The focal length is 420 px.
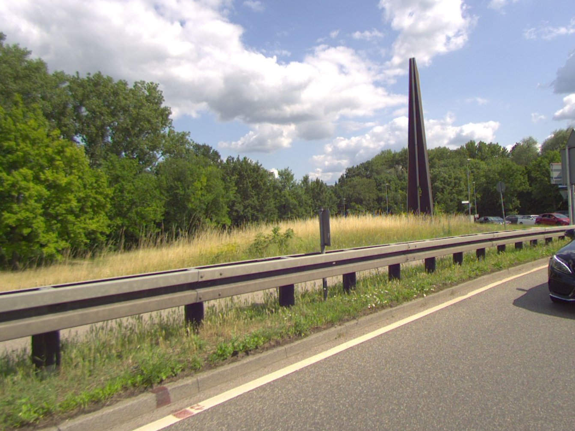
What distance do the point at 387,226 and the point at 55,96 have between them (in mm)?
62783

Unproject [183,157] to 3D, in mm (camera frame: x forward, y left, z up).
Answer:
(76919, 18366, 10041)

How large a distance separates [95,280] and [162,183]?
50.9 m

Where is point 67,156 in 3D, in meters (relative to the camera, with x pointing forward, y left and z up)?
(40.99, 20.47, 5.37)

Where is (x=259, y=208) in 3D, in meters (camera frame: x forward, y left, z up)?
(73.95, 4.66, 1.21)

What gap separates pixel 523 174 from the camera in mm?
69348

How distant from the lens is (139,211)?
51424 millimetres

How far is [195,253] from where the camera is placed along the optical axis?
11.7m

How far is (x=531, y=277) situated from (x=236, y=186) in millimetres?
65680

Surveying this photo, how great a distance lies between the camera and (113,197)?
171 ft

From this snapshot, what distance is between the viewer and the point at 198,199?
2533 inches

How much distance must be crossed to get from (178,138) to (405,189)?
5573cm

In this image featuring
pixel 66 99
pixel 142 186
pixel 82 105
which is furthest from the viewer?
pixel 82 105

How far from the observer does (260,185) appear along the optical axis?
7273cm

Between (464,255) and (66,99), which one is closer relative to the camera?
(464,255)

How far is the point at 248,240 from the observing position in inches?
542

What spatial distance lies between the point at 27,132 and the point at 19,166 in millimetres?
3968

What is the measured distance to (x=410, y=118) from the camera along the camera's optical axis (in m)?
29.7

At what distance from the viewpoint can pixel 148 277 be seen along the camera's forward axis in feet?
34.5

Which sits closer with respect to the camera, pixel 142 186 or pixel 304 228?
pixel 304 228

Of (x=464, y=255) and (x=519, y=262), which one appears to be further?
(x=519, y=262)

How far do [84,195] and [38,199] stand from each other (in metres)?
3.79

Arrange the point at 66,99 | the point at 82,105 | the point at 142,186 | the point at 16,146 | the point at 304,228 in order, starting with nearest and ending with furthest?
the point at 304,228, the point at 16,146, the point at 142,186, the point at 66,99, the point at 82,105
